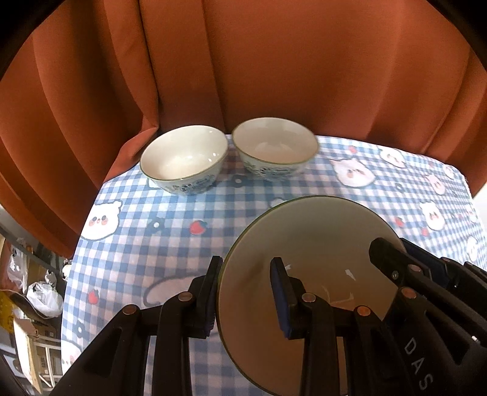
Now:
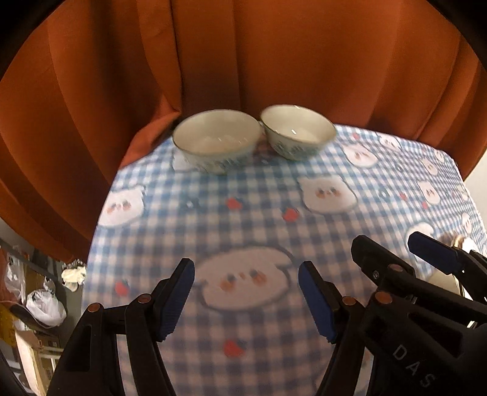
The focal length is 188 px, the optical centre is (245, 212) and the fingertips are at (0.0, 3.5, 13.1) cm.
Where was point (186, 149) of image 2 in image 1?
[147, 172]
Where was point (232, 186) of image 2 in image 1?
[198, 208]
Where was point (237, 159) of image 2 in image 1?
[197, 184]
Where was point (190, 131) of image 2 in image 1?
[157, 151]
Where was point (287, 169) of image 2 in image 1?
[261, 190]
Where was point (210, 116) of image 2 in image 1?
[178, 134]
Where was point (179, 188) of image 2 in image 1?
[150, 206]
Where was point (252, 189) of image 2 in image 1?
[218, 213]
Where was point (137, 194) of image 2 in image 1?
[114, 209]
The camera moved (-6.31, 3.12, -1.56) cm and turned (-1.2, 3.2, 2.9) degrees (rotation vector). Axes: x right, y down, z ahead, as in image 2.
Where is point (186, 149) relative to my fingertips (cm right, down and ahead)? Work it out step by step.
Match in image 1: (147, 172)
Lens distortion: too large to triangulate
Depth by eye ≈ 25.5 cm
Right of the camera ≈ -8.7 cm
Down from the camera ≈ -9.3 cm
Offset = (right, down, depth) - fingertips = (-8.7, -9.3, 25.5) - (0.0, 3.5, 13.1) = (-8.7, -12.8, 12.4) cm
Is that point where the fingertips would close? no
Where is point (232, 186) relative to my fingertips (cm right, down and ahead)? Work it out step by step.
Match in image 1: (198, 208)
Lens distortion: small
Without the rotation = (198, 208) rotated by (1.2, -3.2, -2.9) degrees = (186, 207)
Disparity in x = 186 - 232 = -46 px
Pixels from centre = 186 - 245 = -59 px
Depth = (focal length × move right - pixels from centre × move ahead) / disparity = (188 × (-6.31) - (-59) × (-1.56)) / (-46) = (-1186.28 - 92.04) / (-46) = -1278.32 / (-46) = 27.8 cm
Right of the camera = (x - centre x) × depth / focal length = (232 - 245) × 27.8 / 188 = -1.9 cm
Down from the camera = (y - centre y) × depth / focal length = (186 - 212) × 27.8 / 188 = -3.8 cm
Offset = (right, down, depth) - fingertips = (-1.9, -3.8, 27.8) - (0.0, 3.5, 13.1) = (-1.9, -7.3, 14.7) cm
Is that point where the fingertips would close? no
